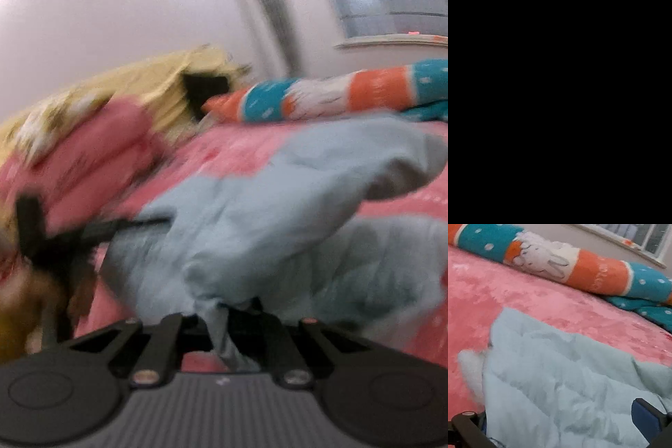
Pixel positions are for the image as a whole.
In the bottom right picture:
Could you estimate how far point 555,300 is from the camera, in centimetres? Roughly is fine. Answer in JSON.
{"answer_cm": 67}
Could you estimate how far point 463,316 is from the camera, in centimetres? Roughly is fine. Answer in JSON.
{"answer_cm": 41}
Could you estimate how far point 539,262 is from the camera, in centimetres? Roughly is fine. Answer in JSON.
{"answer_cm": 84}
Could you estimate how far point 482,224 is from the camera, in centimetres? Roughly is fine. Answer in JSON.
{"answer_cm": 87}
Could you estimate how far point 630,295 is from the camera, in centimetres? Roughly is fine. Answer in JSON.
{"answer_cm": 93}
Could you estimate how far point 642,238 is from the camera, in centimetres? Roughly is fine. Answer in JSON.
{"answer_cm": 242}
